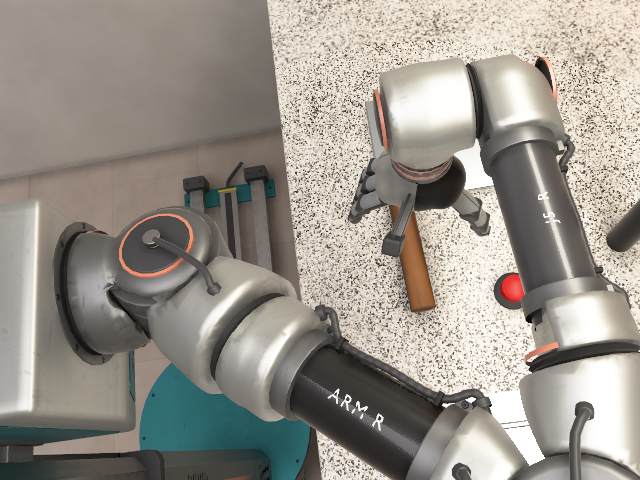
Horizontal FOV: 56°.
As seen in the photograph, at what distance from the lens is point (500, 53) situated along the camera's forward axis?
975 mm

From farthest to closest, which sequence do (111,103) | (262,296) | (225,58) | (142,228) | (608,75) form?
(111,103), (225,58), (608,75), (142,228), (262,296)

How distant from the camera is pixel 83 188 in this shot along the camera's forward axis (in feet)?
6.735

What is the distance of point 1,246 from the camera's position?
0.488m

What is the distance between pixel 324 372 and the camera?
43.8 centimetres

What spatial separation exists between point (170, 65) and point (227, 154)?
43.6 centimetres

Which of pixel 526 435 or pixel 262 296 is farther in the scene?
pixel 526 435

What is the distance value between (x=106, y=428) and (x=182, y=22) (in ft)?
3.729

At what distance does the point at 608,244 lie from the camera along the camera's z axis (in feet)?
2.795

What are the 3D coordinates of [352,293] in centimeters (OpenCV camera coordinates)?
(4.7, 7.8, 88.4)

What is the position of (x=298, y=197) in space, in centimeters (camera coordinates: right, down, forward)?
(-3.3, -6.6, 94.4)

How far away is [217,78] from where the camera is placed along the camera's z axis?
67.52 inches

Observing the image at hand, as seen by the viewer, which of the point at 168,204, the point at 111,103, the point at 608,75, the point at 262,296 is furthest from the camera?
the point at 168,204

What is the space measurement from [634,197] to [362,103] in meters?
0.429

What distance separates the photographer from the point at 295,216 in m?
0.935

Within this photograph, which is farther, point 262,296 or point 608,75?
point 608,75

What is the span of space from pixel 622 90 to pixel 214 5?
0.941m

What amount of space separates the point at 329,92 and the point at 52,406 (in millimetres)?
683

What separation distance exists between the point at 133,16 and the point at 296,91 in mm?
663

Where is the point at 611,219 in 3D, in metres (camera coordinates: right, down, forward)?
(0.416, -0.029, 0.866)

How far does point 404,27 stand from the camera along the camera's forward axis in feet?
3.334

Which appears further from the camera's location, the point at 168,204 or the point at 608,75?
the point at 168,204

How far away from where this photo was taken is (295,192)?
37.31 inches
